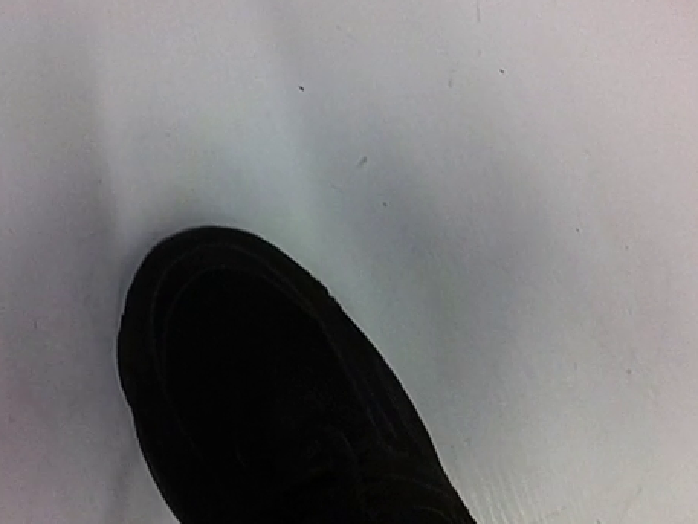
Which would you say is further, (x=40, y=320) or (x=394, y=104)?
(x=394, y=104)

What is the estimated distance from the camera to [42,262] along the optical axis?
200mm

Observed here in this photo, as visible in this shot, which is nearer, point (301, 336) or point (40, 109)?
point (301, 336)

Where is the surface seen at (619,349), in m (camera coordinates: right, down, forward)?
(0.159, 0.050, 0.276)

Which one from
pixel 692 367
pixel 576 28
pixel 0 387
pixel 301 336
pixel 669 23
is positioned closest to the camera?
pixel 301 336

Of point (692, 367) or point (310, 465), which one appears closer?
point (310, 465)

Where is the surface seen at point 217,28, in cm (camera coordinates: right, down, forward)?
(-7.0, -12.5, 25.5)

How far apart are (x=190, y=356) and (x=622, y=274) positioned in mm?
259

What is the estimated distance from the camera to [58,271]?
20.2 centimetres

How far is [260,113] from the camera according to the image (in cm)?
24.8

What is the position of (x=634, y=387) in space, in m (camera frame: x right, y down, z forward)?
(0.171, 0.074, 0.273)

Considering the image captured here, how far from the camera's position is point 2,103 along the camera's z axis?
211 millimetres

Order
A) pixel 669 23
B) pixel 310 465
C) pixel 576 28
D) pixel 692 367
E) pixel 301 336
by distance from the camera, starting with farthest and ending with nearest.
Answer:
1. pixel 669 23
2. pixel 576 28
3. pixel 692 367
4. pixel 301 336
5. pixel 310 465

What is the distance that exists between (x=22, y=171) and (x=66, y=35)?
80mm

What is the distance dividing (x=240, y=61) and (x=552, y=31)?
0.227 m

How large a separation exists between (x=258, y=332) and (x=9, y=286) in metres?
0.126

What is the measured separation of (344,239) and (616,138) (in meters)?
0.217

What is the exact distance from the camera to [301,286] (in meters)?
0.175

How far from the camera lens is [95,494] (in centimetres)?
18.2

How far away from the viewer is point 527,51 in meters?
0.318

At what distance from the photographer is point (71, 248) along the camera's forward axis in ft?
0.674

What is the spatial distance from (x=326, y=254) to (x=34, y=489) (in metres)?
0.167

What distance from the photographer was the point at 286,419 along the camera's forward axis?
144 millimetres
